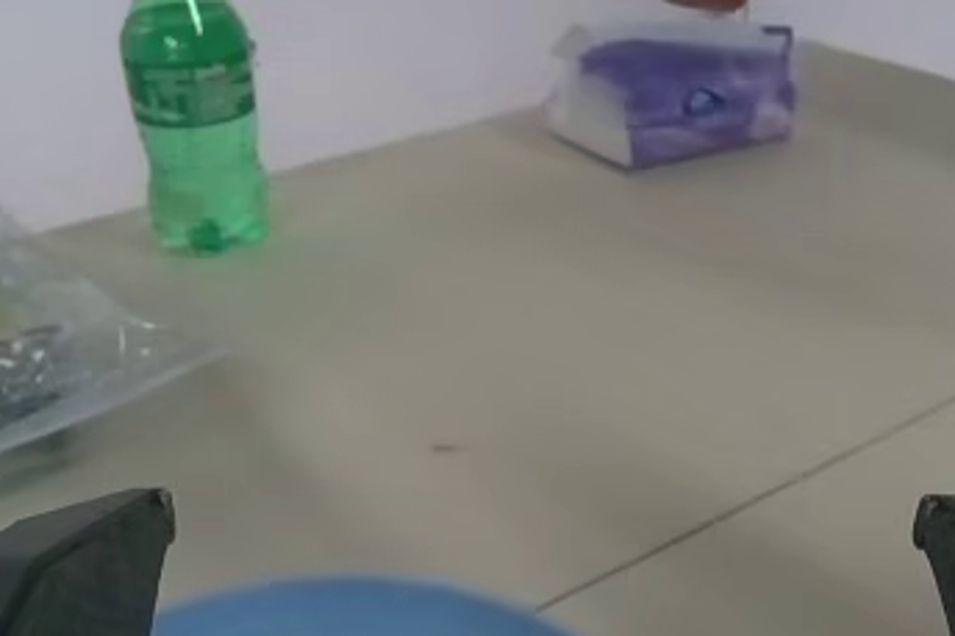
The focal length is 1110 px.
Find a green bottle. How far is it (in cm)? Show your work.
Location: (184, 40)
Edges: (129, 88), (250, 74)
Size in the image = sqrt((250 - 129)^2 + (88 - 74)^2) = 122 px
Physical size: about 6.0 cm
Distance from the camera = focal length * physical size / size in the image = 1110 * 6.0 / 122 = 54.6 cm
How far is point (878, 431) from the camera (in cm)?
42.4
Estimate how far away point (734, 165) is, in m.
0.675
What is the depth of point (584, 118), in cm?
68.0
